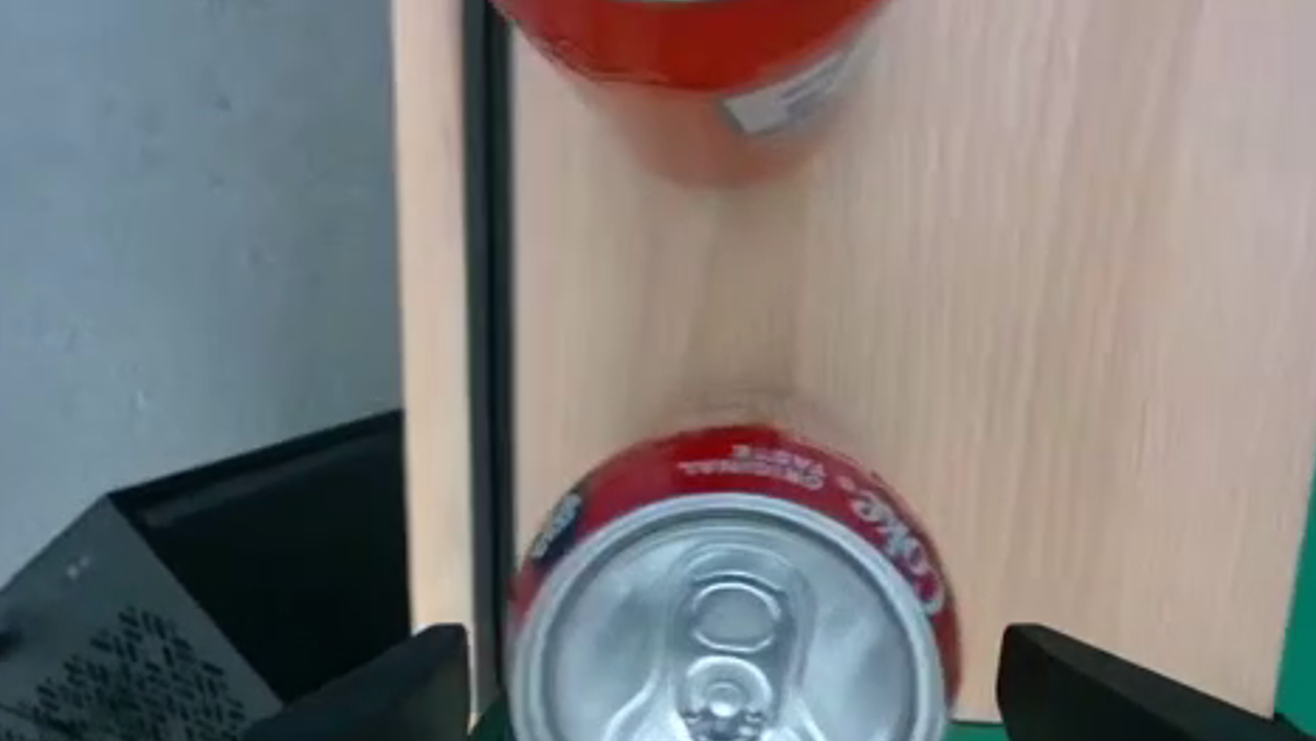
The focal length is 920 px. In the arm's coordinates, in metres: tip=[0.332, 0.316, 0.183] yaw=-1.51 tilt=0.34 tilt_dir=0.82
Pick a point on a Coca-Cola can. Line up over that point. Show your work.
Coca-Cola can: at (731, 694)
Spot straight below the gripper: (736, 666)
Error right in the image: about -0.001 m
Error up in the image: about -0.004 m
Image right, in the arm's axes = (cos(yaw), sin(yaw)) = (cos(-1.51), sin(-1.51)) = (0.061, -0.998)
Image up, in the arm's axes = (-sin(yaw), cos(yaw)) = (0.998, 0.061)
Move = error right * image right + error up * image up = -0.001 * (0.061, -0.998) + (-0.004) * (0.998, 0.061) = (-0.004, 0.001) m
Target = tip + move = (0.332, 0.316) + (-0.004, 0.001) = (0.328, 0.317) m
Length of the move = sqrt((-0.004)^2 + 0.001^2) = 0.004 m
Already lined up (within 0.02 m)? 0.004 < 0.02, so yes
